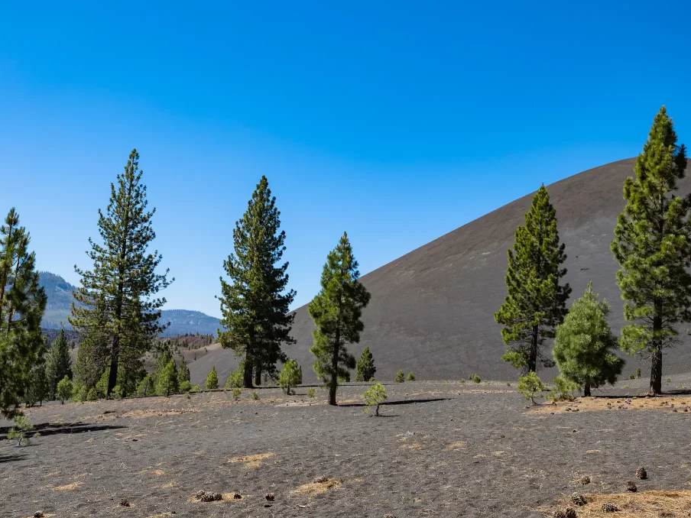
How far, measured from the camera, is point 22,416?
19.5 m

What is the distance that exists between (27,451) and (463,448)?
566 inches

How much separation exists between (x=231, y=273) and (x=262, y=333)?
577 cm

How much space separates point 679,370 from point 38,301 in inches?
2611

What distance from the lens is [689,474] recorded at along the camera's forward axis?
9.29 metres

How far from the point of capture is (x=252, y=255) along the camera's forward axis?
43680mm

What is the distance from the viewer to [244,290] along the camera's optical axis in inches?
1667

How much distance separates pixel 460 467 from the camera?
1143cm

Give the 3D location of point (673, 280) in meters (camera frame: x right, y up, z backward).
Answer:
(14.30, -0.95, -23.13)

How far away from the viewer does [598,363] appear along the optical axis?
23351mm

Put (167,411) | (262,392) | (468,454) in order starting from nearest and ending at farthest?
1. (468,454)
2. (167,411)
3. (262,392)

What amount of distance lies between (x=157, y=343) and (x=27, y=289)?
1914 cm

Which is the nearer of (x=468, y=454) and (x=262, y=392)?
(x=468, y=454)

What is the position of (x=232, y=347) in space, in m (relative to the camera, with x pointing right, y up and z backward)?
(-9.51, -7.44, -43.48)

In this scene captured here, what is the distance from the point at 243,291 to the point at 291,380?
9508 millimetres

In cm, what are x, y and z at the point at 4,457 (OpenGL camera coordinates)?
(-1085, -632, -1623)

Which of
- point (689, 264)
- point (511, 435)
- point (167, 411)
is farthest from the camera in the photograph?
point (167, 411)

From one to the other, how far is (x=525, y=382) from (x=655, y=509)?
16.6m

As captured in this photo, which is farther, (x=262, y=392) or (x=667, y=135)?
(x=262, y=392)

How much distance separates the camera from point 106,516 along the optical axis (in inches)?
349

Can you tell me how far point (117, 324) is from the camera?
36725 millimetres

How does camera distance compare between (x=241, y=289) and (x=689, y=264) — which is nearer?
(x=689, y=264)

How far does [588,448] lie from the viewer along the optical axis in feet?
40.7
